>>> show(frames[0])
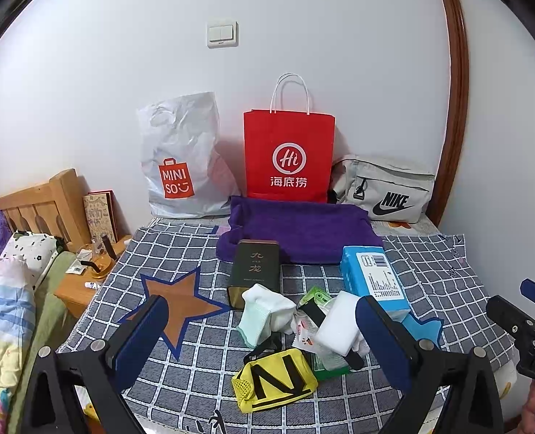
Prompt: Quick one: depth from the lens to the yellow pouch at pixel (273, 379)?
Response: The camera is 0.233 meters from the yellow pouch at pixel (273, 379).

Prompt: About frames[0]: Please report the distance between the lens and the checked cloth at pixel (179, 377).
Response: Looks like 0.235 meters.

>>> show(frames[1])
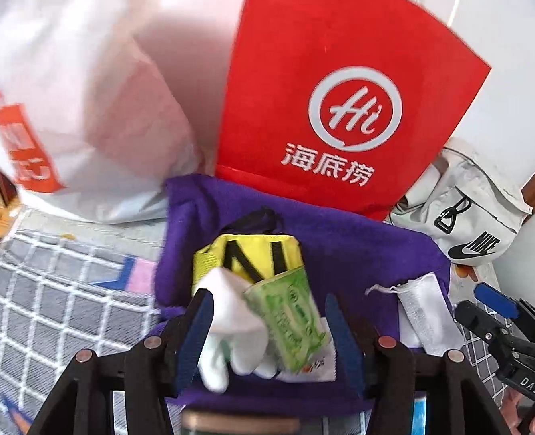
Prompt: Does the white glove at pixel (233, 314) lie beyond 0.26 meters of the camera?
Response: no

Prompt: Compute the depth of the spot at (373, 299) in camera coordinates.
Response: That's 0.257 meters.

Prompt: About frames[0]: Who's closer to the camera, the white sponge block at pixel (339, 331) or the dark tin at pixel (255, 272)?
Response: It looks like the white sponge block is nearer.

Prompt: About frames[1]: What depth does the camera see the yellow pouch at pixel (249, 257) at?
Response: It's roughly 0.235 meters from the lens.

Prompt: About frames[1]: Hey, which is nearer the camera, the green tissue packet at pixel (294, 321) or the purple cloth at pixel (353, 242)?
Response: Closer: the green tissue packet

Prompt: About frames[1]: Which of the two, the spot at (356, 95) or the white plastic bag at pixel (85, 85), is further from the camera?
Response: The spot at (356, 95) lies farther out.

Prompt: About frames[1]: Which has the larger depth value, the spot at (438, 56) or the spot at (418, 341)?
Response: The spot at (418, 341).

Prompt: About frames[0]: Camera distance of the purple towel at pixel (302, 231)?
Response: 0.545 meters, roughly.

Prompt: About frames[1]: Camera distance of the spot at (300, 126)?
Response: I'd say 0.209 meters.

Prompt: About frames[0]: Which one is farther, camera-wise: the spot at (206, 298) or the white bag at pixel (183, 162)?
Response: The white bag at pixel (183, 162) is further away.

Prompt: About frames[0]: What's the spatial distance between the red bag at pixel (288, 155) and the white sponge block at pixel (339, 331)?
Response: About 0.433 meters apart.

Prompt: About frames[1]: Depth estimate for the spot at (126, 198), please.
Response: I'd estimate 0.203 meters.

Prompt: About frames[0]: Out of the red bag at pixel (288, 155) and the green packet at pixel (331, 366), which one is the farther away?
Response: I think the red bag.

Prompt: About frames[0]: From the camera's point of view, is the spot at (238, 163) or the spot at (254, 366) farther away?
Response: The spot at (238, 163), I'd say.

